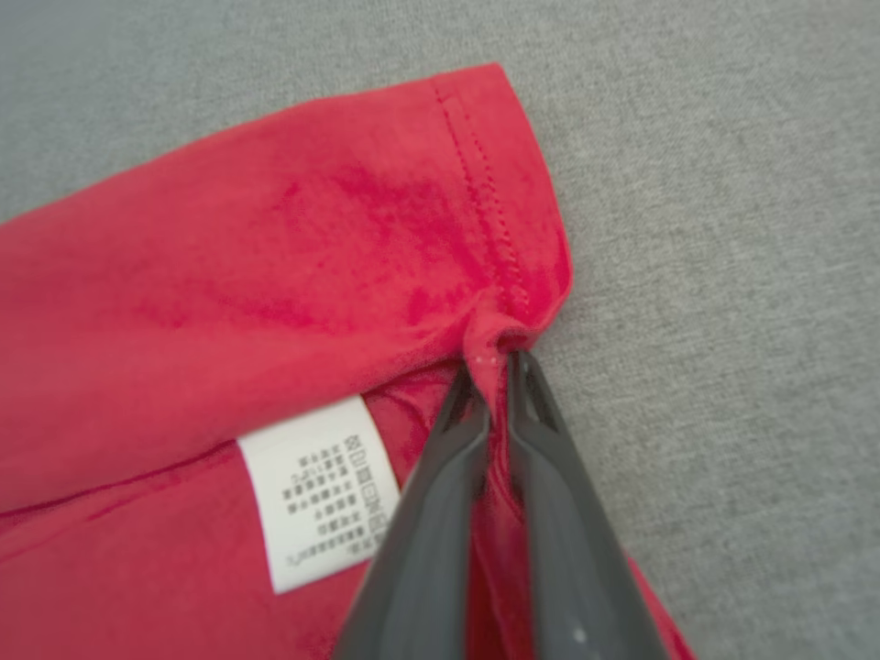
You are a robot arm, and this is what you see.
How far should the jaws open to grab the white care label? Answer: around 0.027m
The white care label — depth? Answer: around 0.086m
